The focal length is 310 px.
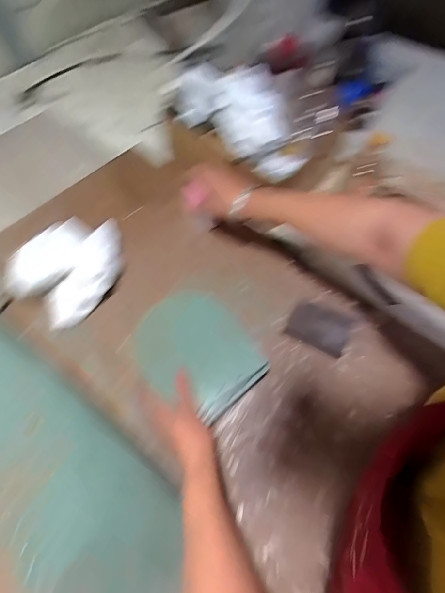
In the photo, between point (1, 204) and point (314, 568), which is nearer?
point (314, 568)

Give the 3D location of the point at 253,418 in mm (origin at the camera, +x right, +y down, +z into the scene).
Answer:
(46, 181, 465)

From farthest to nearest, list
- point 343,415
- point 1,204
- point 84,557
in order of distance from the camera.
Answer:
point 1,204, point 343,415, point 84,557

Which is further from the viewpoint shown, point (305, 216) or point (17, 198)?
point (17, 198)

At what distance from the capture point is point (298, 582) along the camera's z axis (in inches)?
14.54

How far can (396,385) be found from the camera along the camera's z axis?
47.4 centimetres

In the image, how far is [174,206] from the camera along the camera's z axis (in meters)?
0.739

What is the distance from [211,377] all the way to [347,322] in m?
0.239

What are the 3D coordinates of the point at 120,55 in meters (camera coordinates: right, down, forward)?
(-0.328, -0.777, 1.012)

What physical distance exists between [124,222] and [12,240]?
0.899 ft

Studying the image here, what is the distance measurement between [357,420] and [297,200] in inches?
12.76

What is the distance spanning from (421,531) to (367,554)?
46 millimetres

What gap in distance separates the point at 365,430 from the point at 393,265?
243 mm

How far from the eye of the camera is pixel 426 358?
490 millimetres

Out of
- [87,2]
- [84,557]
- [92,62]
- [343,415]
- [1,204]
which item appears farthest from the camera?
[87,2]

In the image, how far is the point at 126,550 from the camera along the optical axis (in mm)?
393

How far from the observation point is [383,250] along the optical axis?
1.171ft

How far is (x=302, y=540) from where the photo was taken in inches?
15.37

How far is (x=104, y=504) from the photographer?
41.4 cm

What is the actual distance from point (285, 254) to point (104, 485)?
1.546 feet

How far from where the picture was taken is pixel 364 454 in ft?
1.420

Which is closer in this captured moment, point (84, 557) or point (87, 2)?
point (84, 557)

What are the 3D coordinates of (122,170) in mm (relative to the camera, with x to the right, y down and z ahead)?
(-232, -293, 727)
